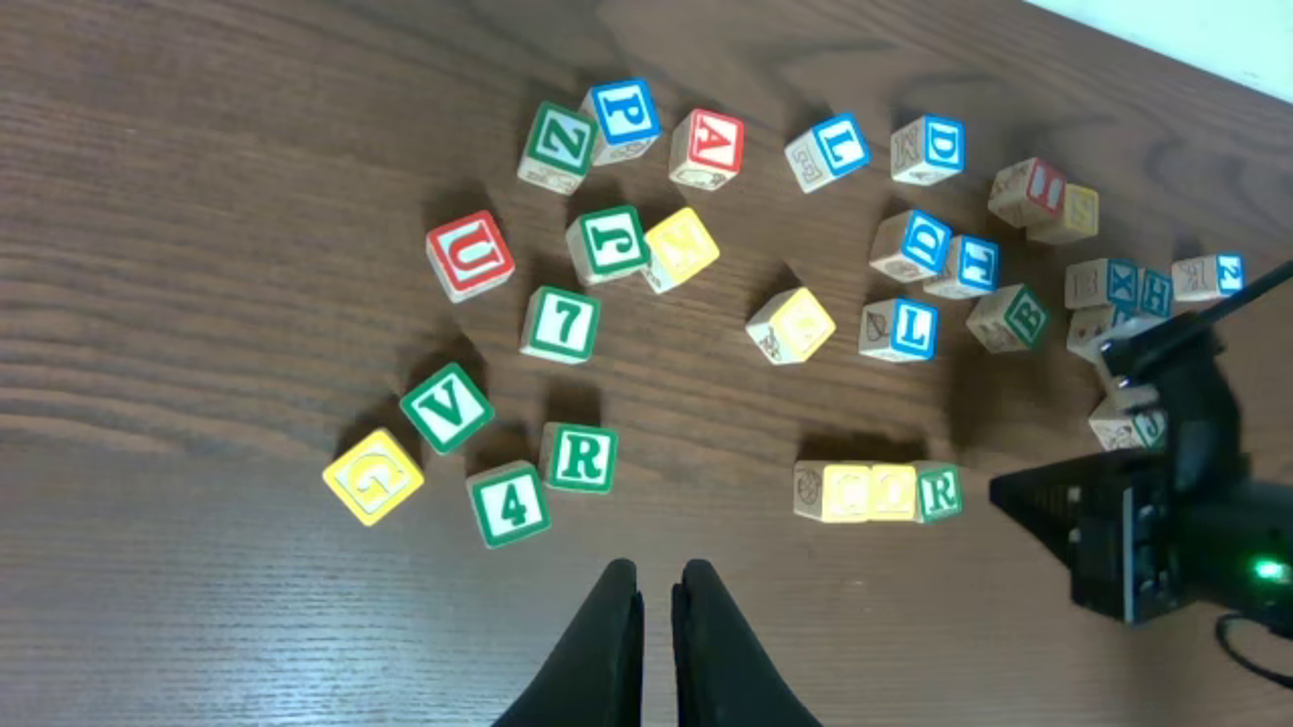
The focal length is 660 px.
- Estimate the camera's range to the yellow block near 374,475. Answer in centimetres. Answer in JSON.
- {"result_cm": 27}
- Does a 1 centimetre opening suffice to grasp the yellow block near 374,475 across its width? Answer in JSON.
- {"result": false}
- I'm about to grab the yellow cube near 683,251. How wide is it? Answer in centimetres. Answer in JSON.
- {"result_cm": 4}
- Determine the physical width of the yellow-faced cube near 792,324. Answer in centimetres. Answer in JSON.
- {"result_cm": 4}
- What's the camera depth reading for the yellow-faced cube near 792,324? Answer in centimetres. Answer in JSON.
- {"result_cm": 35}
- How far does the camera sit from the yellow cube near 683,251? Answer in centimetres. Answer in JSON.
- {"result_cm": 33}
